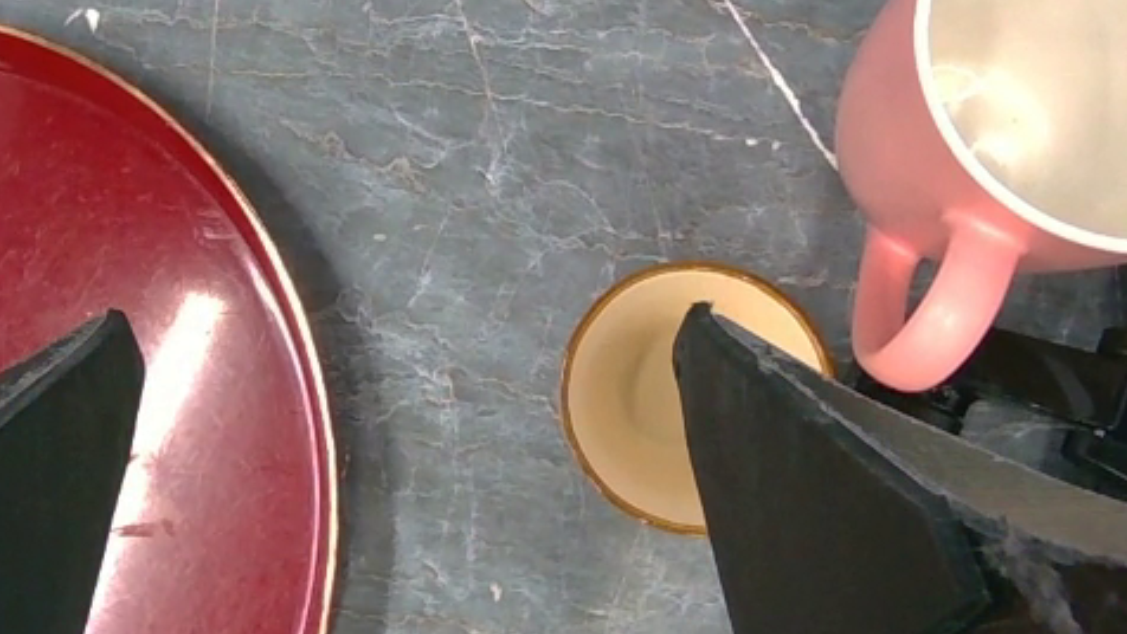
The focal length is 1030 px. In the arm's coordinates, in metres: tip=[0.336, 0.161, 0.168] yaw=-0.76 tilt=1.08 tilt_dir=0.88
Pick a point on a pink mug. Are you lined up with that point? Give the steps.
Pink mug: at (1109, 86)
Going straight down, the gripper lands at: (478, 377)
Offset right in the image ≈ 0.161 m
Offset up in the image ≈ 0.069 m
Image right, in the arm's axes = (cos(yaw), sin(yaw)) = (cos(-0.76), sin(-0.76)) = (0.725, -0.689)
Image up, in the arm's axes = (-sin(yaw), cos(yaw)) = (0.689, 0.725)
Move = offset right × image right + offset up × image up = 0.161 × (0.725, -0.689) + 0.069 × (0.689, 0.725) = (0.164, -0.061) m
Target = tip + move = (0.336, 0.161) + (0.164, -0.061) = (0.500, 0.100) m
Length of the move = √(0.164² + (-0.061)²) = 0.175 m
Lined up (within 0.02 m)? 0.175 ≥ 0.02, so no
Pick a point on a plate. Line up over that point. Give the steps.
Plate: at (5, 192)
Going straight down, the gripper lands at: (478, 377)
Offset right in the image ≈ -0.151 m
Offset up in the image ≈ 0.060 m
Image right, in the arm's axes = (cos(yaw), sin(yaw)) = (cos(-0.76), sin(-0.76)) = (0.725, -0.689)
Image up, in the arm's axes = (-sin(yaw), cos(yaw)) = (0.689, 0.725)
Move = offset right × image right + offset up × image up = -0.151 × (0.725, -0.689) + 0.060 × (0.689, 0.725) = (-0.068, 0.148) m
Target = tip + move = (0.336, 0.161) + (-0.068, 0.148) = (0.268, 0.309) m
Length of the move = √((-0.068)² + 0.148²) = 0.163 m
Lined up before the move (within 0.02 m)? 0.163 ≥ 0.02, so no
